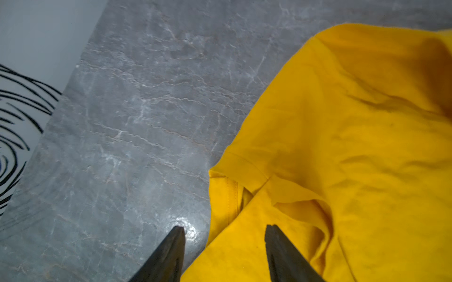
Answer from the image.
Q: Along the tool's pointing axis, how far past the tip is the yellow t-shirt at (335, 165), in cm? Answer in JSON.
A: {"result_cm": 5.4}
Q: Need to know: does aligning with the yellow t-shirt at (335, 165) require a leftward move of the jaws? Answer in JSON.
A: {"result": false}
